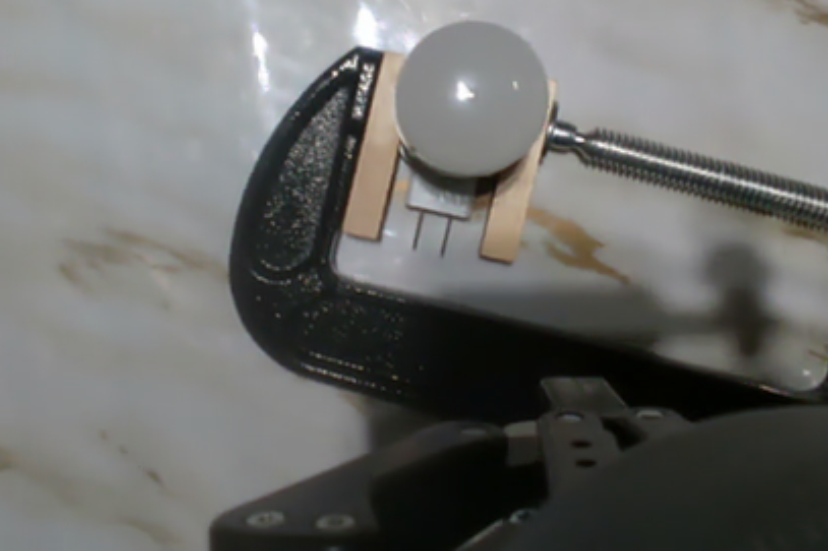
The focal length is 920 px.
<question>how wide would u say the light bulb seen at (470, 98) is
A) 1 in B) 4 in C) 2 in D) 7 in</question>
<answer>C)</answer>
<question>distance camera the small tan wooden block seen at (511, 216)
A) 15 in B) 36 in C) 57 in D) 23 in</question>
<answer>A)</answer>
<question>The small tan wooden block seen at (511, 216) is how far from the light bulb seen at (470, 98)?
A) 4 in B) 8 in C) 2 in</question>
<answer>A)</answer>
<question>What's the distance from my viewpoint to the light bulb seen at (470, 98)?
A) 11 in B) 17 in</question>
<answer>A)</answer>
